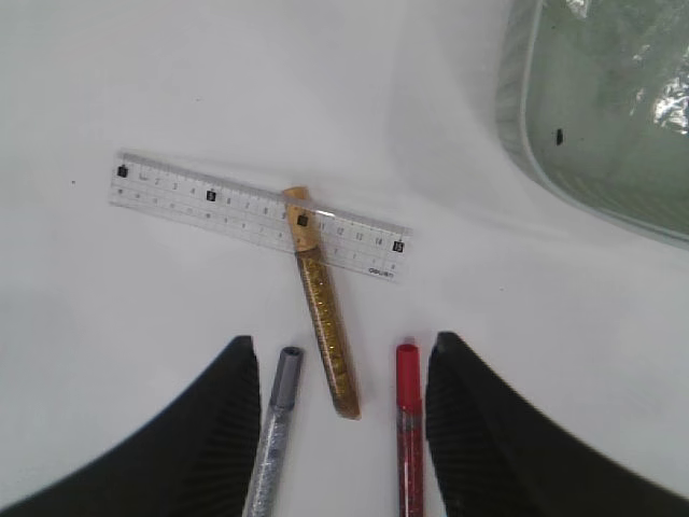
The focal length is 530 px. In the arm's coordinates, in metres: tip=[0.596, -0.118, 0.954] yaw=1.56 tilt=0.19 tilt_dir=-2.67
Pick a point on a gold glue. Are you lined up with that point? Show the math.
Gold glue: pixel (324, 312)
Going straight down, the gripper lands at: (362, 208)
Error right in the image: about -0.018 m
Error up in the image: about -0.053 m
Image right, in the arm's axes = (cos(yaw), sin(yaw)) = (cos(1.56), sin(1.56)) = (0.011, 1.000)
Image up, in the arm's axes = (-sin(yaw), cos(yaw)) = (-1.000, 0.011)
Move = error right * image right + error up * image up = -0.018 * (0.011, 1.000) + (-0.053) * (-1.000, 0.011) = (0.053, -0.019) m
Target = tip + move = (0.596, -0.118) + (0.053, -0.019) = (0.649, -0.137) m
Length of the move = sqrt(0.053^2 + (-0.019)^2) = 0.056 m
Lined up (within 0.02 m)? 0.056 >= 0.02, so no
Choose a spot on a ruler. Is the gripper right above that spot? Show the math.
Ruler: pixel (259, 215)
Going straight down, the gripper lands at: (362, 208)
Error right in the image: about -0.054 m
Error up in the image: about -0.005 m
Image right, in the arm's axes = (cos(yaw), sin(yaw)) = (cos(1.56), sin(1.56)) = (0.011, 1.000)
Image up, in the arm's axes = (-sin(yaw), cos(yaw)) = (-1.000, 0.011)
Move = error right * image right + error up * image up = -0.054 * (0.011, 1.000) + (-0.005) * (-1.000, 0.011) = (0.004, -0.054) m
Target = tip + move = (0.596, -0.118) + (0.004, -0.054) = (0.600, -0.172) m
Length of the move = sqrt(0.004^2 + (-0.054)^2) = 0.054 m
Lined up (within 0.02 m)? 0.054 >= 0.02, so no
